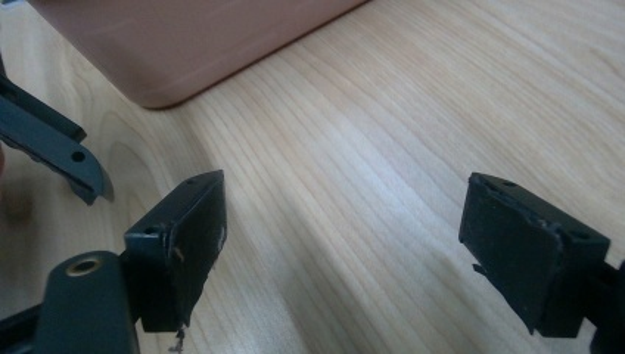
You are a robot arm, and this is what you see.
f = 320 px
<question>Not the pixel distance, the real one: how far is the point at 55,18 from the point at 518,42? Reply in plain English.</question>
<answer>The distance of the point at 55,18 from the point at 518,42 is about 21.5 cm.</answer>
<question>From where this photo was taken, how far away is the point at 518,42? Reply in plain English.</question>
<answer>The point at 518,42 appears at a camera distance of 16.5 cm.</answer>
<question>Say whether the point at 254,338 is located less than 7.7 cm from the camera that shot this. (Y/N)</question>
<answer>N</answer>
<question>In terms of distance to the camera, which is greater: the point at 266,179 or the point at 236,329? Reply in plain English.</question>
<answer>Of the point at 266,179 and the point at 236,329, the one sitting further away is the point at 266,179.</answer>
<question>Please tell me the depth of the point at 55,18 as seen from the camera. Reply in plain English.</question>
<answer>The camera is separated from the point at 55,18 by 13.1 cm.</answer>
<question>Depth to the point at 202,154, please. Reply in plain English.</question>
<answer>The point at 202,154 sits 16.2 cm from the camera.</answer>
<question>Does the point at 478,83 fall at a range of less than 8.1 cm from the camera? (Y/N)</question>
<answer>N</answer>
